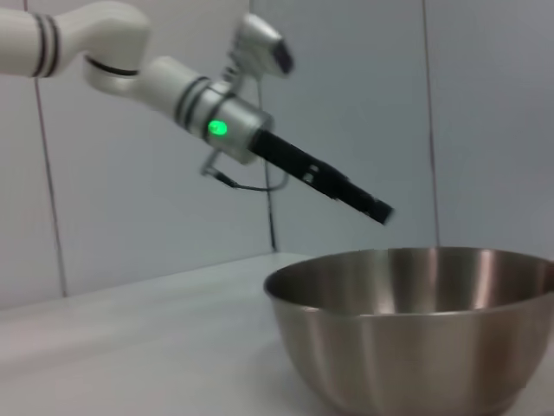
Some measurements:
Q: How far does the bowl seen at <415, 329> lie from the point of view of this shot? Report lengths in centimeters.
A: The camera is 31.7 centimeters from the bowl seen at <415, 329>.
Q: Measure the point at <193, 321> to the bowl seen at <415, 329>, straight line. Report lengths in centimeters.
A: Roughly 38.2 centimeters in a straight line.
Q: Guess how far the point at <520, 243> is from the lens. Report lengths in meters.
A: Roughly 0.653 meters from the viewpoint.
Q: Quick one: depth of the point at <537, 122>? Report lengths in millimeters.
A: The camera is 616 millimeters from the point at <537, 122>.
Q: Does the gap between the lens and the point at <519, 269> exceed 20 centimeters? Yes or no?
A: yes
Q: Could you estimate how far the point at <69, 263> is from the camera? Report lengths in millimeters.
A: Roughly 829 millimeters from the viewpoint.
